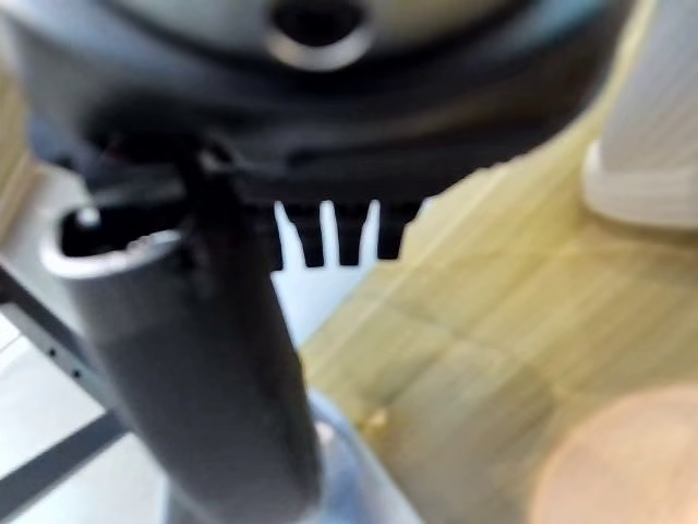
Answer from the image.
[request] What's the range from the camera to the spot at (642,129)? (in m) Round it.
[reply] 0.13 metres
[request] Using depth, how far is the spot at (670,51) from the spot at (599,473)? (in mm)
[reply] 153 millimetres
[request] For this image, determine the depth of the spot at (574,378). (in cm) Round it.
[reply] 15 centimetres
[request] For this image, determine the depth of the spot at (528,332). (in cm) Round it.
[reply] 17 centimetres
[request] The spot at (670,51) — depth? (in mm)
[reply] 103 millimetres
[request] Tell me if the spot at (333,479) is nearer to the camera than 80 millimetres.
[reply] Nope
